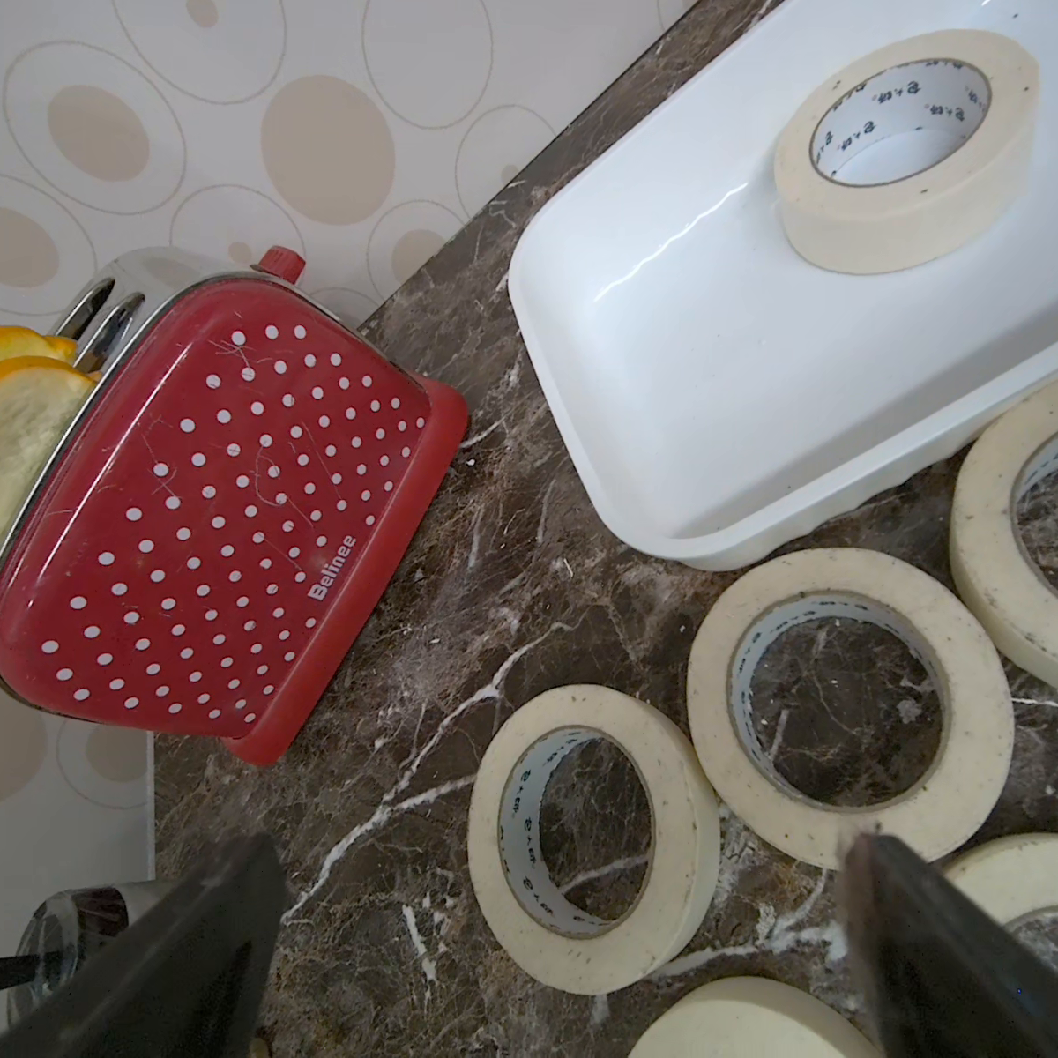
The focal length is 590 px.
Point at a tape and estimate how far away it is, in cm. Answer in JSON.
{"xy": [588, 957], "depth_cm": 24.5}
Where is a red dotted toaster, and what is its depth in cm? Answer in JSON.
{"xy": [212, 531], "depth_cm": 31.8}
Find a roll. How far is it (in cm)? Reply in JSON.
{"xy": [835, 582], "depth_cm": 24.6}
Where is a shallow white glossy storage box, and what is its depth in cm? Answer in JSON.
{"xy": [753, 383], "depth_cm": 33.4}
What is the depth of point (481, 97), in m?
0.508
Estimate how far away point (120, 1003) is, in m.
0.063
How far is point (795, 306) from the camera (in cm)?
33.7
